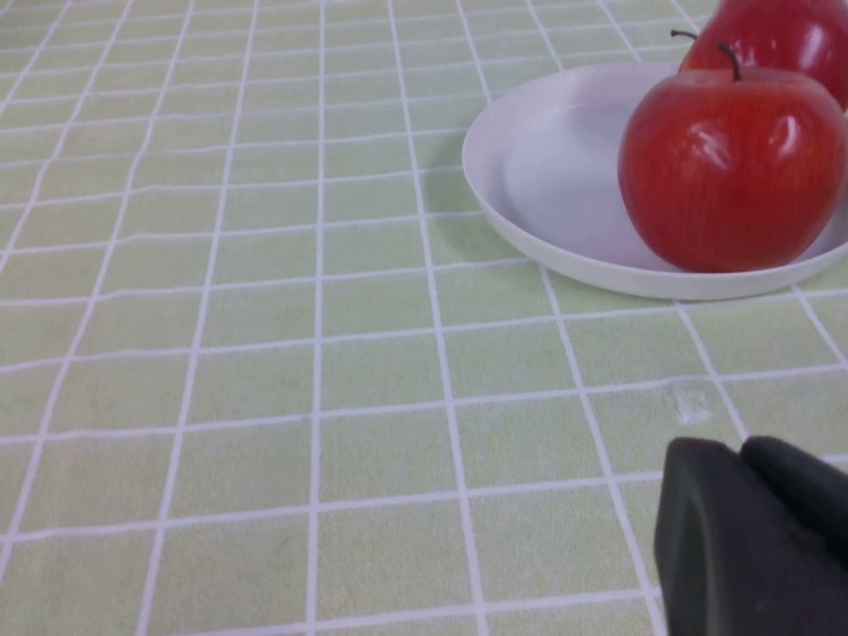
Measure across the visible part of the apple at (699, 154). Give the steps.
Actual size ≈ 8.2 cm
Edge pixels: (625, 126), (835, 207)
Size in pixels = √((835 − 625)² + (207 − 126)²) = 225 px
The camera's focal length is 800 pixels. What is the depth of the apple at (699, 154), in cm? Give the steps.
Distance = focal length × actual size / size in pixels = 800 × 8.2 / 225 = 29.2 cm
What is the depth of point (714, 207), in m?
0.291
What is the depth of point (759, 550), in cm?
8.0
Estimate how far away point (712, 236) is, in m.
0.297
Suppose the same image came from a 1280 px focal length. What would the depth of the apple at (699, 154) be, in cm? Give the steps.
Distance = focal length × actual size / size in pixels = 1280 × 8.2 / 225 = 46.6 cm
